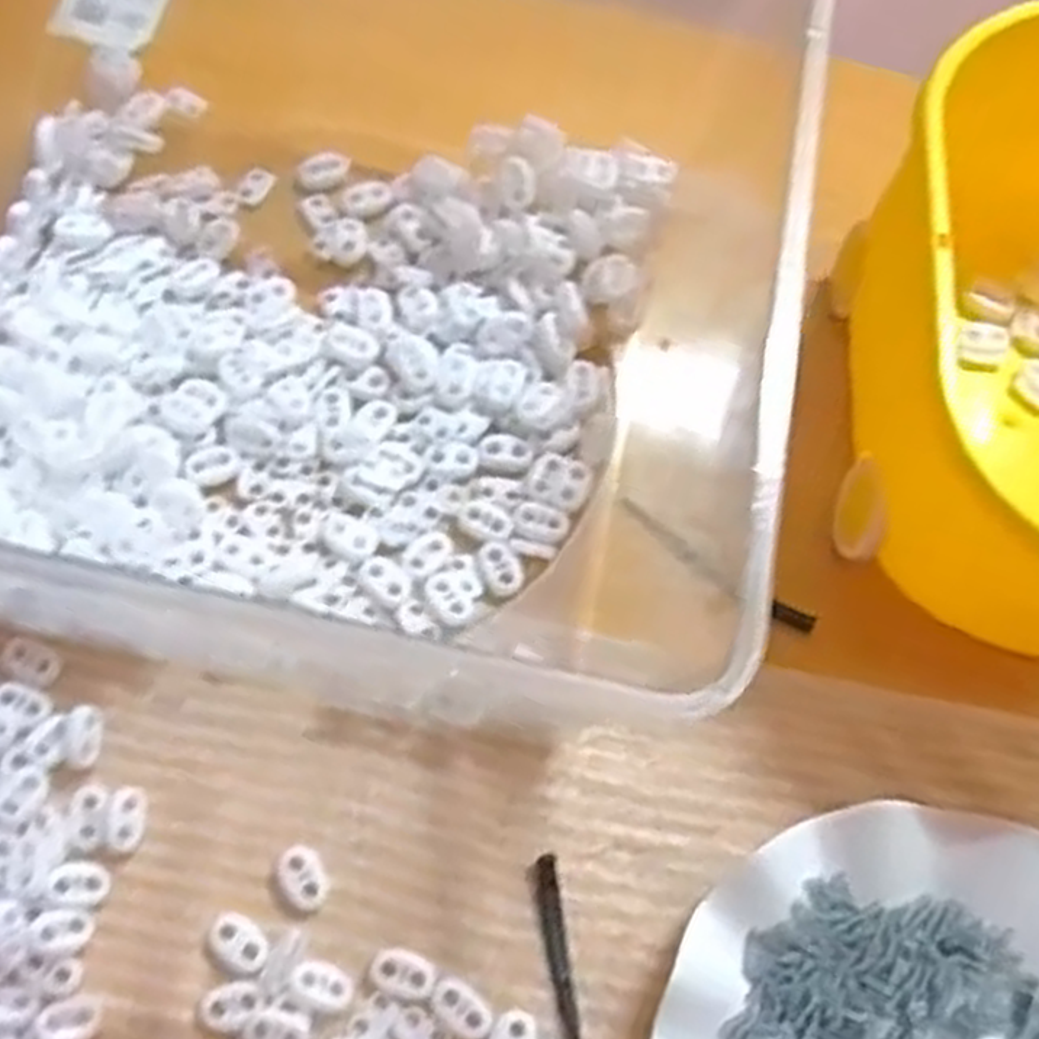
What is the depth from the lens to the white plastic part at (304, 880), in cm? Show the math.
Opposite edges: (301, 844), (301, 915)
Physical size parallel to the image plane ≈ 2.5 cm
Size in the image = 915 - 844 = 71 px
Focal length ≈ 1100 px
Distance = focal length × physical size / size in the image = 1100 × 2.5 / 71 = 38.7 cm
